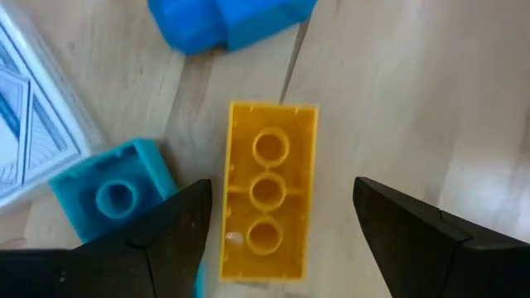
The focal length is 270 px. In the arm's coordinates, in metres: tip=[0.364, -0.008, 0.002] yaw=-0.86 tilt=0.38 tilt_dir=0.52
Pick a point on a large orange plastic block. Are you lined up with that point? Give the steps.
Large orange plastic block: at (271, 128)
Going straight down, the gripper lands at: (290, 192)
Gap right in the image ≈ -0.009 m
Gap up in the image ≈ 0.025 m
Image right, in the arm's axes = (cos(yaw), sin(yaw)) = (cos(-0.86), sin(-0.86)) = (0.652, -0.758)
Image up, in the arm's axes = (-sin(yaw), cos(yaw)) = (0.758, 0.652)
Move = gap right * image right + gap up * image up = -0.009 * (0.652, -0.758) + 0.025 * (0.758, 0.652) = (0.013, 0.023) m
Target = tip + move = (0.364, -0.008) + (0.013, 0.023) = (0.377, 0.015) m
Length of the move = sqrt(0.013^2 + 0.023^2) = 0.026 m
Lined up (within 0.02 m)? 0.026 >= 0.02, so no
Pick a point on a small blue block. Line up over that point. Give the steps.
Small blue block: at (111, 187)
Going straight down, the gripper lands at: (290, 192)
Gap right in the image ≈ -0.066 m
Gap up in the image ≈ 0.004 m
Image right, in the arm's axes = (cos(yaw), sin(yaw)) = (cos(-0.86), sin(-0.86)) = (0.652, -0.758)
Image up, in the arm's axes = (-sin(yaw), cos(yaw)) = (0.758, 0.652)
Move = gap right * image right + gap up * image up = -0.066 * (0.652, -0.758) + 0.004 * (0.758, 0.652) = (-0.040, 0.053) m
Target = tip + move = (0.364, -0.008) + (-0.040, 0.053) = (0.324, 0.045) m
Length of the move = sqrt((-0.040)^2 + 0.053^2) = 0.066 m
Lined up before moving (within 0.02 m)? 0.066 >= 0.02, so no
